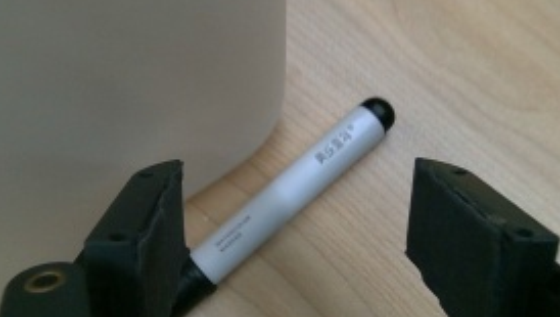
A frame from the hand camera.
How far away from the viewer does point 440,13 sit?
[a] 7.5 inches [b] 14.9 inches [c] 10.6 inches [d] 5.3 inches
a
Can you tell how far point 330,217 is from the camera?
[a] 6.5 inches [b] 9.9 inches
a
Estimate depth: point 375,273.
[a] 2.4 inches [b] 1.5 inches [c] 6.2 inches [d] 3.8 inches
c
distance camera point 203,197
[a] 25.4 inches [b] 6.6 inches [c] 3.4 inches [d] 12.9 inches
b
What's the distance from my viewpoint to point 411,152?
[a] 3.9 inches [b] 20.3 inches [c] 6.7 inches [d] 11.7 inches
c
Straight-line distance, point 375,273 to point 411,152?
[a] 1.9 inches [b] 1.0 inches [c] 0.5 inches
a
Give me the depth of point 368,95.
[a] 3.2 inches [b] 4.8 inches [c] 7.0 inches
c
